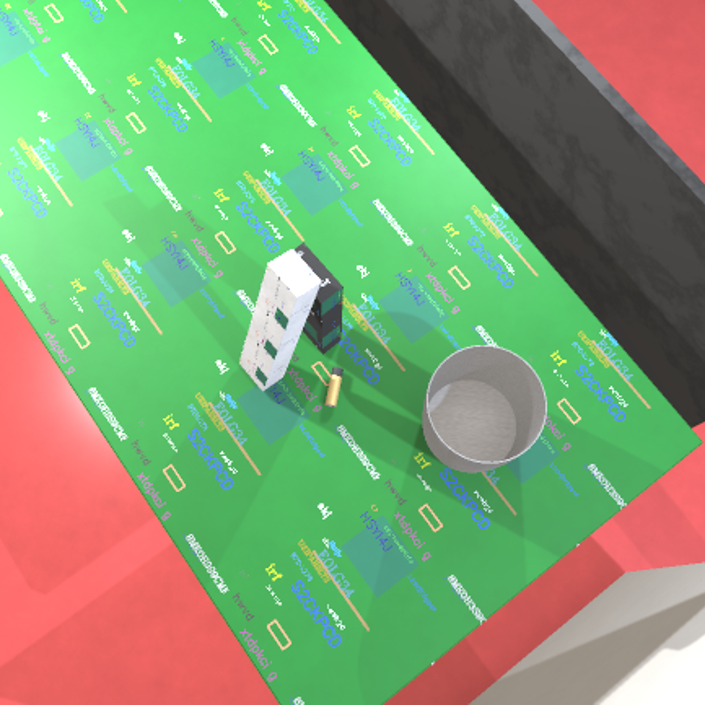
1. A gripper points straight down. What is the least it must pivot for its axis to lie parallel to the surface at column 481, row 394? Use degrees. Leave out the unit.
90
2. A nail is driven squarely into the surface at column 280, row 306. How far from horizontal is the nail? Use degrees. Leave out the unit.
16
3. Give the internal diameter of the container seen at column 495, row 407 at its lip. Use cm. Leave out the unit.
13
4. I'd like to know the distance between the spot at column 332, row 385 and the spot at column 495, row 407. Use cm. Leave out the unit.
21
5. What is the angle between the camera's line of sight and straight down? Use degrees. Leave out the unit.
16
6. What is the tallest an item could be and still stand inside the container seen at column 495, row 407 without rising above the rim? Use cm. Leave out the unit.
13
